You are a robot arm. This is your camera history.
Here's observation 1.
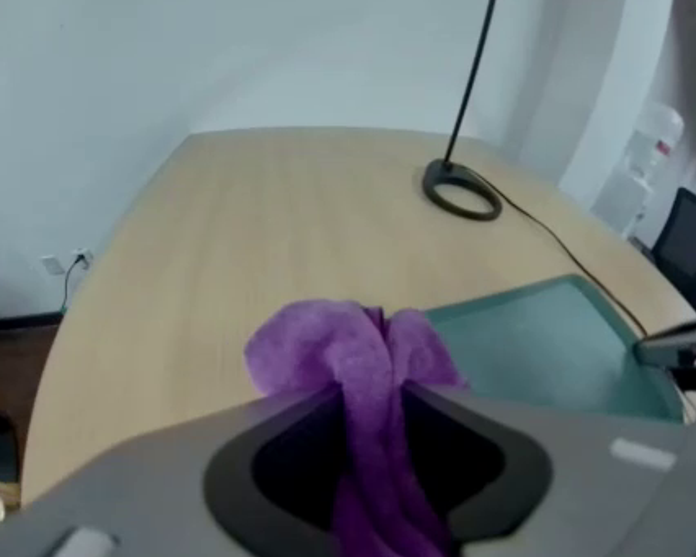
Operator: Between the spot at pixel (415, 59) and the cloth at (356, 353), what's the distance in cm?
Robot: 80.4 cm
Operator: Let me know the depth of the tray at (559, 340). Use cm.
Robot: 20.6 cm
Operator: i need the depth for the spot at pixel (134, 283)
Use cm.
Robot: 20.3 cm
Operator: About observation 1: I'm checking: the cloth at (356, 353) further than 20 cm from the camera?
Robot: no
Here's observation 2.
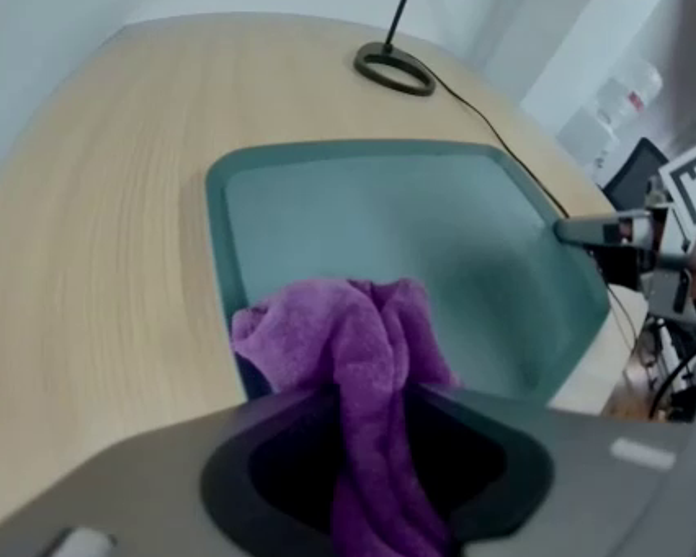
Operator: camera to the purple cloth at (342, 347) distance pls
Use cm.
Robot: 10.3 cm
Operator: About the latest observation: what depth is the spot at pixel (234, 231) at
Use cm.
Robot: 14.6 cm
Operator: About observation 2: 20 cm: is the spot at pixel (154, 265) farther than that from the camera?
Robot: no
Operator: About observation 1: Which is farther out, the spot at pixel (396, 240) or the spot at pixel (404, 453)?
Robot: the spot at pixel (396, 240)
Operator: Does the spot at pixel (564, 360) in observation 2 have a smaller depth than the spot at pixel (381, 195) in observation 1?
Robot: yes
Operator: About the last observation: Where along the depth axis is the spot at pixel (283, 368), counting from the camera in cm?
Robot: 10.4 cm
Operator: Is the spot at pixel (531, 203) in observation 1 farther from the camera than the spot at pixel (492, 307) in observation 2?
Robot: yes
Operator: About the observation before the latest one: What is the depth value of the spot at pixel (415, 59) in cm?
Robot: 53.5 cm
